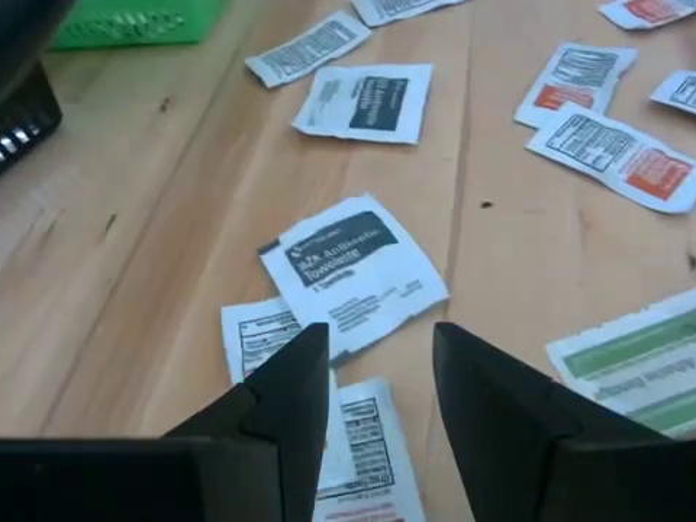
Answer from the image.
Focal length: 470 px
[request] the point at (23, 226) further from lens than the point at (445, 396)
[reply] Yes.
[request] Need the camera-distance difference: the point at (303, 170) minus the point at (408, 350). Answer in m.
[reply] 0.05
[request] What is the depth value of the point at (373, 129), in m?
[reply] 0.20
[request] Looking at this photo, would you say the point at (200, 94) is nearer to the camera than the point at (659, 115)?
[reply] No.
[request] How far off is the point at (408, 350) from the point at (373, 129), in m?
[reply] 0.10
